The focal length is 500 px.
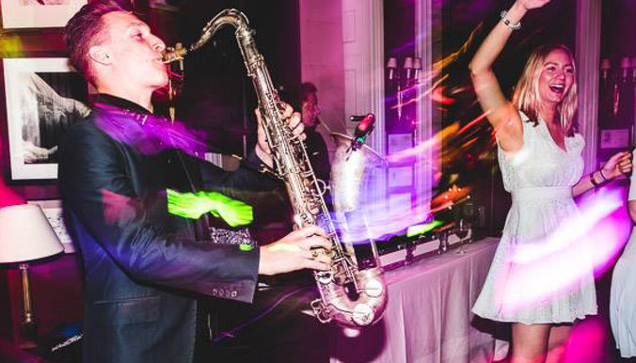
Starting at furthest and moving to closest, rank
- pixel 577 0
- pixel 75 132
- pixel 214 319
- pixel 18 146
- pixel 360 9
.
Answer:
pixel 577 0 > pixel 360 9 > pixel 18 146 > pixel 214 319 > pixel 75 132

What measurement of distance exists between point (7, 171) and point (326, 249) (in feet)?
7.16

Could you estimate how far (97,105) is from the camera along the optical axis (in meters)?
1.57

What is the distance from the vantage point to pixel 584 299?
2.69 metres

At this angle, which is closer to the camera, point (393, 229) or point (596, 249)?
point (393, 229)

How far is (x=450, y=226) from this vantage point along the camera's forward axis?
12.5 ft

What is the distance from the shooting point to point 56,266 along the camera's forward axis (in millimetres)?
2977

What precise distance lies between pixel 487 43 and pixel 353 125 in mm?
3033

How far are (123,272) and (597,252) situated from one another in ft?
18.3

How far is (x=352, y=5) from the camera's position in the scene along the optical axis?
17.0 feet

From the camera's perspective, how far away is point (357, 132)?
7.40 ft

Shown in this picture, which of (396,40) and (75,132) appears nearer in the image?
(75,132)

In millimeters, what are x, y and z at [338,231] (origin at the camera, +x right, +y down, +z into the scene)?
(78, 205, 2052)

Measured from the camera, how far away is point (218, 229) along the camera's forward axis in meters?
2.18

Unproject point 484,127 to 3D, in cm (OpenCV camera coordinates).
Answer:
(208, -68, 659)

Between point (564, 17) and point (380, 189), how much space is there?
358cm

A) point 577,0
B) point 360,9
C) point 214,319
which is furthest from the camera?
point 577,0

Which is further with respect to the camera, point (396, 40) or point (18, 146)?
point (396, 40)

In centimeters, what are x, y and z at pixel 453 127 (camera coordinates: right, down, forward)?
(165, -66, 635)

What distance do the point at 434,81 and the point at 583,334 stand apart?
3015 mm

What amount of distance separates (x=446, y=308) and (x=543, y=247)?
0.96 metres

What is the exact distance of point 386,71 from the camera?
544cm

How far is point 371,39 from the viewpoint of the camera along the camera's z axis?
521cm
